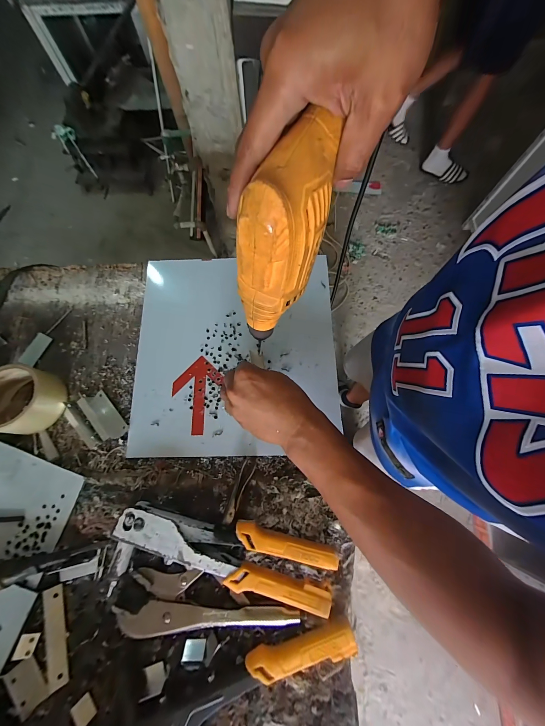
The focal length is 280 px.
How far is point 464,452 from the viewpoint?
0.243 m

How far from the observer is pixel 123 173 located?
1.640 meters

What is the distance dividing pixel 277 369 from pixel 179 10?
0.906 meters

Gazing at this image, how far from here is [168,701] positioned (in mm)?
275

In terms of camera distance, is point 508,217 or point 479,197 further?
point 479,197

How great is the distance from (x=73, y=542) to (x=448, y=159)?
85.08 inches

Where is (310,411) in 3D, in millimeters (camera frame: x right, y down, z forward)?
(39, 50, 282)

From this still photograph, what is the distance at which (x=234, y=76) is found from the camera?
75.6 cm

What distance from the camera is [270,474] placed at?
0.348m

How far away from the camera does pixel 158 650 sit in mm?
302

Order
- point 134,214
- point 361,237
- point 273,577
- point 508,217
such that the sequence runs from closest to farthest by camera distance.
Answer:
point 508,217 → point 273,577 → point 361,237 → point 134,214

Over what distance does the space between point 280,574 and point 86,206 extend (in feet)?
7.039

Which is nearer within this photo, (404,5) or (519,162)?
(404,5)

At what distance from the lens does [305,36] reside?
0.431 ft

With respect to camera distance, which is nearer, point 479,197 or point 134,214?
point 479,197

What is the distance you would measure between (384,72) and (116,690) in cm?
56.9

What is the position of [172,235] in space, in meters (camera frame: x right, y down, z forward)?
(-0.573, -0.734, 1.586)

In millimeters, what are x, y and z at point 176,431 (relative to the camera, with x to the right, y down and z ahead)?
(-128, 91, 366)

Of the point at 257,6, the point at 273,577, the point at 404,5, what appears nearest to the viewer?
the point at 404,5

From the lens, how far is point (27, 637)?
0.995 feet

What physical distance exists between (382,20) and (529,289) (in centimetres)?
18.1

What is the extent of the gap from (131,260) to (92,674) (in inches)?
72.91

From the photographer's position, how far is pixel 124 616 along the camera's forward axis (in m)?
0.301
